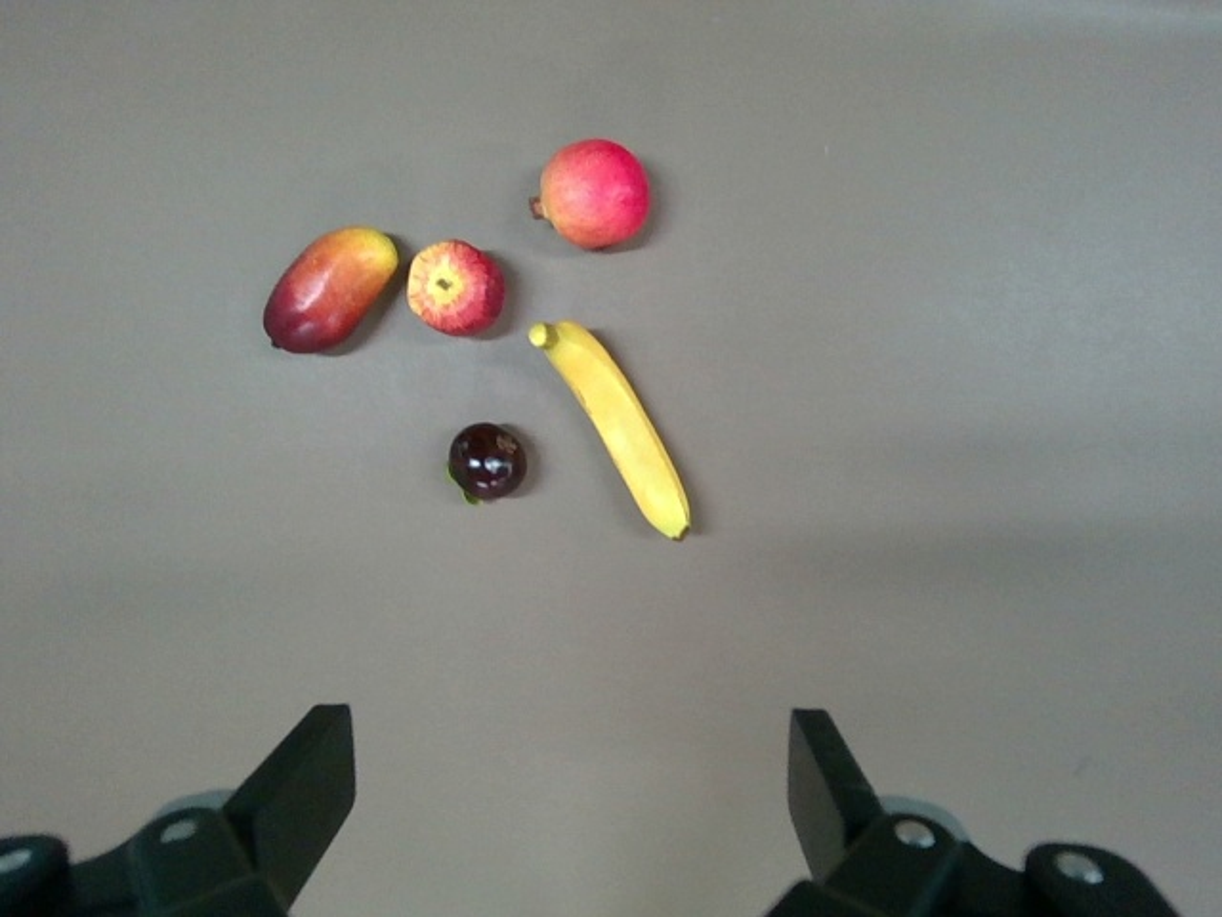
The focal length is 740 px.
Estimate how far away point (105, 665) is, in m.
0.669
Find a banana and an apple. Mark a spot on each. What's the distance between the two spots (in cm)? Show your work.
Banana: pixel (615, 426), depth ≈ 54.9 cm
Apple: pixel (455, 287), depth ≈ 53.5 cm
Gap in the image plane ≈ 15.3 cm
Depth gap = 54.9 − 53.5 = 1.4 cm
Straight-line distance = √(gap in the image plane² + depth gap²) = √(15.3² + 1.4²) = 15.4 cm
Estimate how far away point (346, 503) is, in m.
0.628
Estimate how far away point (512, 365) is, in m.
0.600
